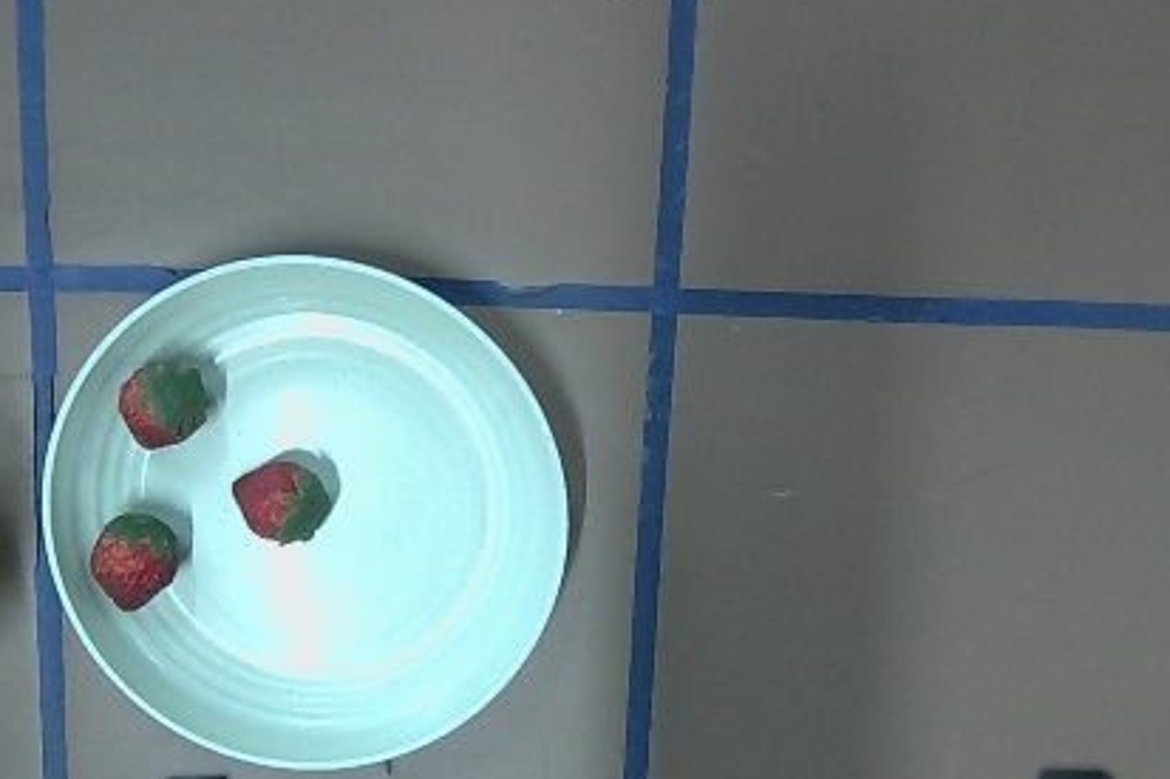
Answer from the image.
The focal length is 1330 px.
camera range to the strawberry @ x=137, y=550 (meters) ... 0.487
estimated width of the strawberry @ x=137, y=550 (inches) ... 1.3
